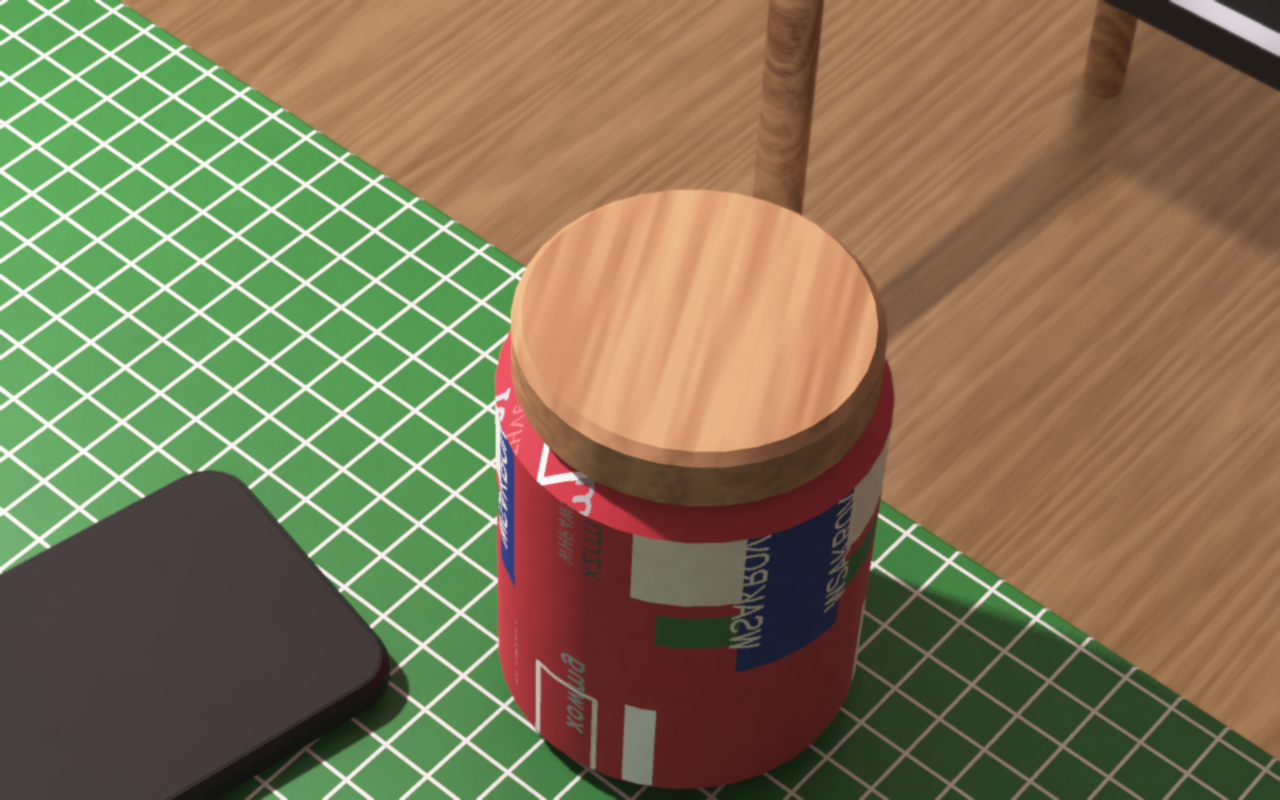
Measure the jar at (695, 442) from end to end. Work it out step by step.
Actual span: about 12.3 cm
Endpoints: (695, 190), (695, 787)
Span in the image = 787 - 190 = 597 px
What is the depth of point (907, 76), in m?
1.888
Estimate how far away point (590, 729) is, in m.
0.571
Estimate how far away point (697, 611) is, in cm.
53.3
